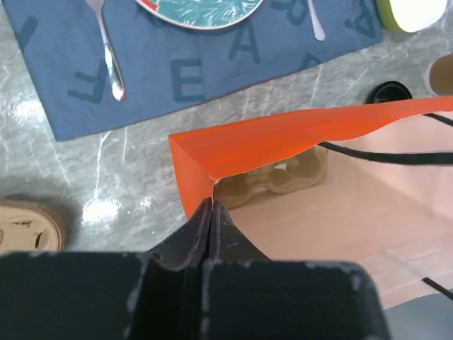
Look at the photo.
Question: What is the current distance between the fingertips and the brown cup carrier located at (x=30, y=227)?
Answer: About 294 mm.

Question: What side-to-side motion aligns the claw with the fork located at (x=122, y=92)?
Answer: 128 mm left.

Question: How much more forward travel do the fingers need to be level with the fork located at (x=122, y=92)?
Answer: About 217 mm.

